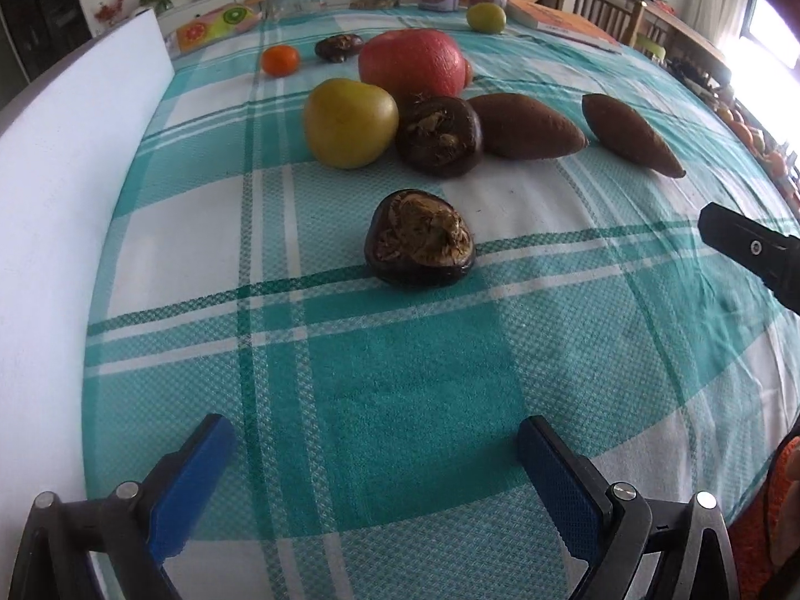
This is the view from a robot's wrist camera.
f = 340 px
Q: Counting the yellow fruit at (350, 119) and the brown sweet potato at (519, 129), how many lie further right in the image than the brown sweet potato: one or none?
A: None
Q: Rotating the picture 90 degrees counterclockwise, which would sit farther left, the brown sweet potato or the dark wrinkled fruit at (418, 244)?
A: The brown sweet potato
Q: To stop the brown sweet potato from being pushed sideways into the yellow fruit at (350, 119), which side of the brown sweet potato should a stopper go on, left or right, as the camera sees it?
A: Left
